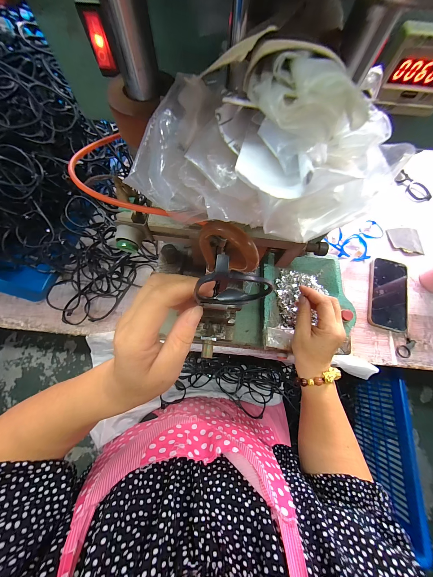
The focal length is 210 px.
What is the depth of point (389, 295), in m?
0.440
